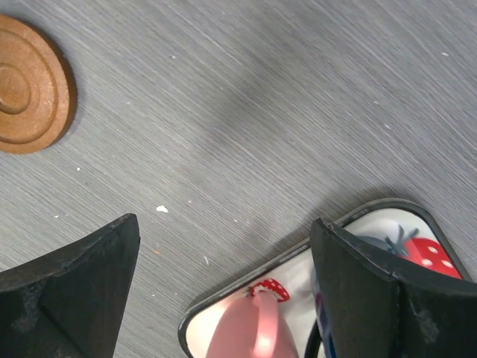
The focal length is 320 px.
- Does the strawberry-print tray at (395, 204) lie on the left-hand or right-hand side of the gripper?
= right
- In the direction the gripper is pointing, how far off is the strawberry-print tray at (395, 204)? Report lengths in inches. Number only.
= 3.0
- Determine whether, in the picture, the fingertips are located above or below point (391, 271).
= above
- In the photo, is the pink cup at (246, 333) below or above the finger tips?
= below
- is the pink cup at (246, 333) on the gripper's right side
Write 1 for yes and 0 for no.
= 1
